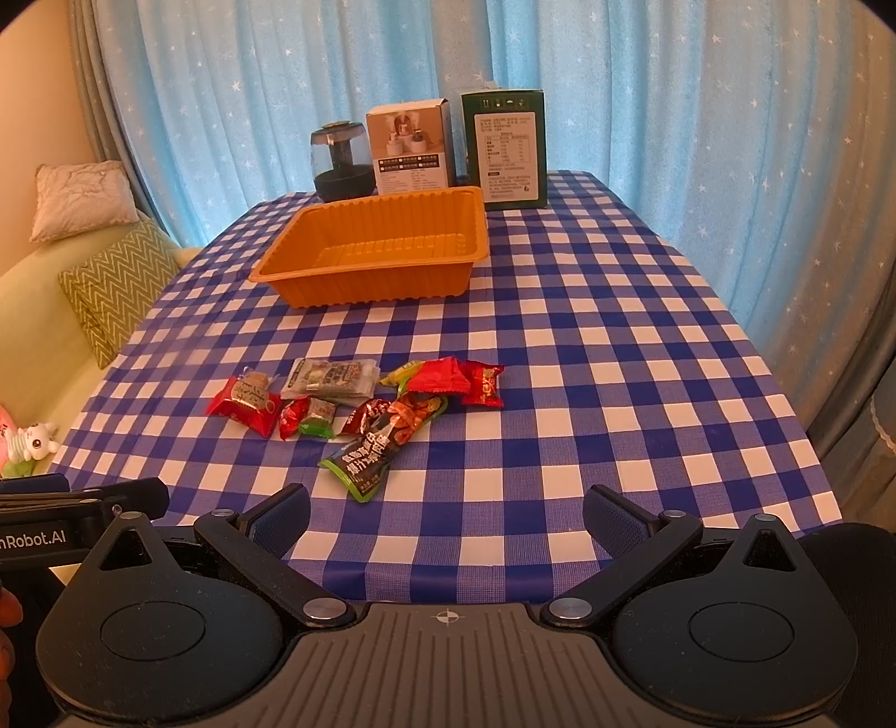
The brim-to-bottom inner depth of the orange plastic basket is 2.5 in.
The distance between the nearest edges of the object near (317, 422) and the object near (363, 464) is 1.4 in.
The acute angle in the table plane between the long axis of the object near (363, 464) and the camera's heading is 46 degrees.
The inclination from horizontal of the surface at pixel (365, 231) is 79 degrees.
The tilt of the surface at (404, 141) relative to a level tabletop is 88 degrees.
